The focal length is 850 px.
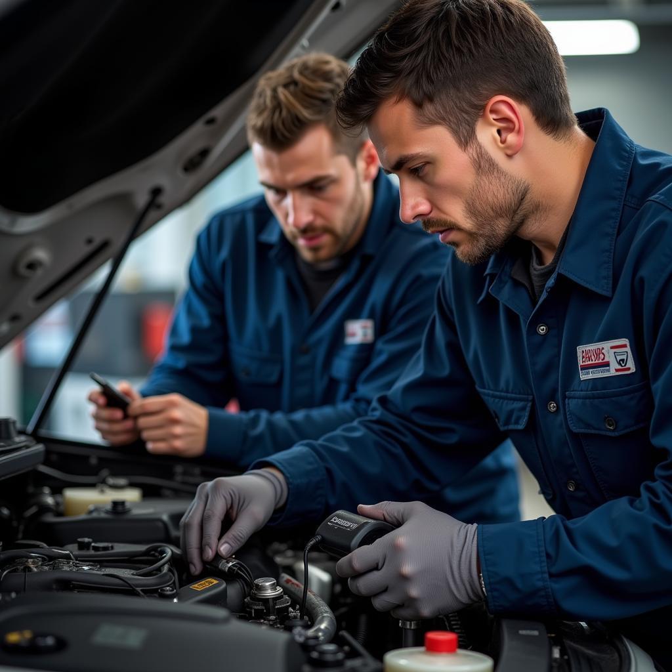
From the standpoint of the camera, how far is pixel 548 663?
0.84m

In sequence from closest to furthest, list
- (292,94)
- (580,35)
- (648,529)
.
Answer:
1. (648,529)
2. (292,94)
3. (580,35)

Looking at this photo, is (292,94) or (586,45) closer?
(292,94)

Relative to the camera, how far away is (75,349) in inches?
67.4

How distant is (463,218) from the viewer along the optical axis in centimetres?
113

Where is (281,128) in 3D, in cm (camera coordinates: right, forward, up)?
(-10, 161, 39)

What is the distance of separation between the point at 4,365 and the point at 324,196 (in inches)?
189

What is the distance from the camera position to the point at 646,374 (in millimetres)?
1061

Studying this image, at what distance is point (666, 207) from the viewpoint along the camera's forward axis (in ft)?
3.41

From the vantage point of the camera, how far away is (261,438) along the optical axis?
1635 millimetres

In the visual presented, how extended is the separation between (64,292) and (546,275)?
1076 millimetres

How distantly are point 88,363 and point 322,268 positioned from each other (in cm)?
423

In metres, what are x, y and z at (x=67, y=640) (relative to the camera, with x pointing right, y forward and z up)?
(-0.23, 0.73, -0.26)

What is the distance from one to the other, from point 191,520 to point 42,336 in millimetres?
5260

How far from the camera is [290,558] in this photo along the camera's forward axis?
1.44m

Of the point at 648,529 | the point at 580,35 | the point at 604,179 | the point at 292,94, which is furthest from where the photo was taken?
the point at 580,35

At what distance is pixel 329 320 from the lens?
70.5 inches

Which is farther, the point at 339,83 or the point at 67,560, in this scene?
the point at 339,83

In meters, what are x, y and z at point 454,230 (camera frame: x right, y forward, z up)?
(0.16, 1.15, 0.14)

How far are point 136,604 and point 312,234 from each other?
3.47 ft

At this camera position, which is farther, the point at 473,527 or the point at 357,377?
the point at 357,377

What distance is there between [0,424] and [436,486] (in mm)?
694

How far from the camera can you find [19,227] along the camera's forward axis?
1565mm
